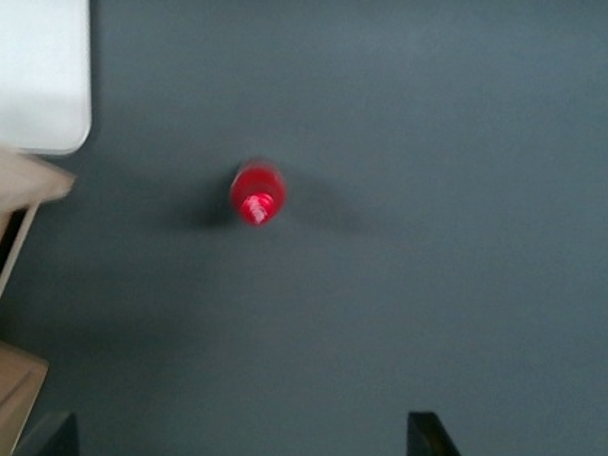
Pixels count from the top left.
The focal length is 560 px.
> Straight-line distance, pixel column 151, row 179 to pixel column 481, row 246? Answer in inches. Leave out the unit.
15.4
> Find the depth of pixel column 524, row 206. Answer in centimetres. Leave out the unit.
66.8
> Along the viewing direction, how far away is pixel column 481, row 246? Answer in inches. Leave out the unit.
26.5
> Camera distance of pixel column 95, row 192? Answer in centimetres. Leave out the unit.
62.1
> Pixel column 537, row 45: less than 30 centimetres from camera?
No
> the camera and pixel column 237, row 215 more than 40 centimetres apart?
Yes
